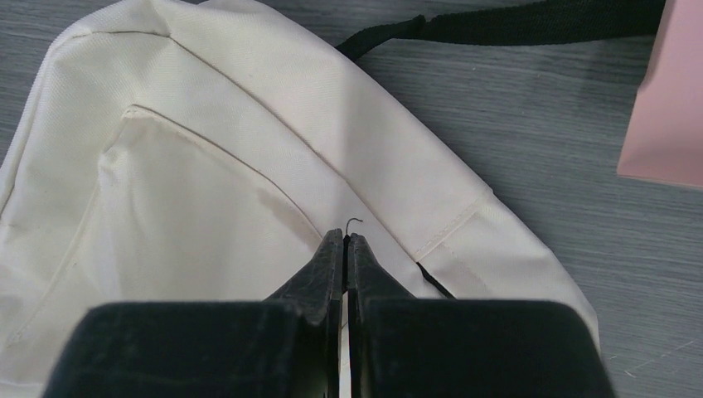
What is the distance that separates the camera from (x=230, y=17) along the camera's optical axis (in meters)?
0.175

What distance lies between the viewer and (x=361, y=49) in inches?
7.60

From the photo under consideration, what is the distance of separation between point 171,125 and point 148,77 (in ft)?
0.091

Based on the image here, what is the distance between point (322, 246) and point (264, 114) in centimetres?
10.7

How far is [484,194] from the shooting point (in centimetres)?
19.2

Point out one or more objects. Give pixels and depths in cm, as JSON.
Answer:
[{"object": "black strap", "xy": [497, 25], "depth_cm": 18.2}]

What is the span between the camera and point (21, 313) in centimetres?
24.1

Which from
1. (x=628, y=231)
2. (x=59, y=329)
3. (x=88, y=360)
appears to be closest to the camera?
(x=88, y=360)

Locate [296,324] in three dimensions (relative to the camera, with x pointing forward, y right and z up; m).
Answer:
(0.038, -0.006, -0.013)

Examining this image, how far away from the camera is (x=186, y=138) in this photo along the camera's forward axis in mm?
211

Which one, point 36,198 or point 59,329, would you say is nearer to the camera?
point 36,198

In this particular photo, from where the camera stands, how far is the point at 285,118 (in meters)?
0.199

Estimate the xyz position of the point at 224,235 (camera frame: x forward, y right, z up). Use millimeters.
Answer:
(229, -83, -22)

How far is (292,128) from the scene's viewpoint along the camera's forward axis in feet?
0.660

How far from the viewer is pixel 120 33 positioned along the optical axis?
183mm

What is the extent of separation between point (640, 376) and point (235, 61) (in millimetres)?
328

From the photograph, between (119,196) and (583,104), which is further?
(119,196)

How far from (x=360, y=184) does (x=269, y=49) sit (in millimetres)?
85
